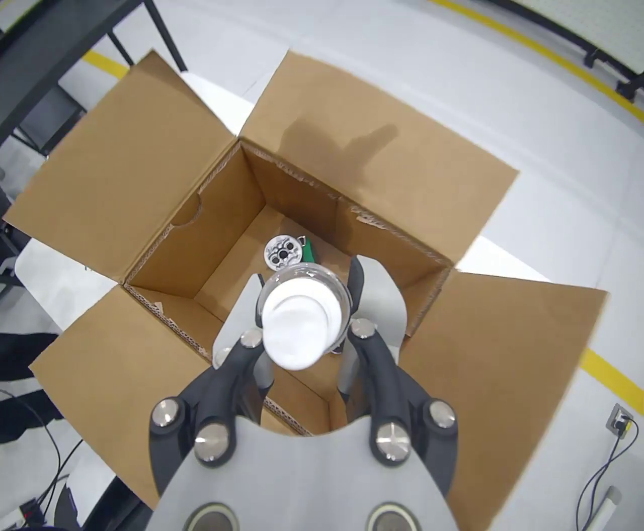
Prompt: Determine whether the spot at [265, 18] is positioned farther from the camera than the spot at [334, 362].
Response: Yes

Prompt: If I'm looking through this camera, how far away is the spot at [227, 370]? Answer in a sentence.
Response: It's about 77 mm away.

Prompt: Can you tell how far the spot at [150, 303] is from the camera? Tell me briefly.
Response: Estimated at 274 mm.

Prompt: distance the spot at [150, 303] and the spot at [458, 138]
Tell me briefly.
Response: Approximately 389 mm.

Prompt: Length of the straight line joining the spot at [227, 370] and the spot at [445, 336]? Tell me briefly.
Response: Estimated: 212 mm.

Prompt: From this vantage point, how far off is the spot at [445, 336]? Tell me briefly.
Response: 224 mm.

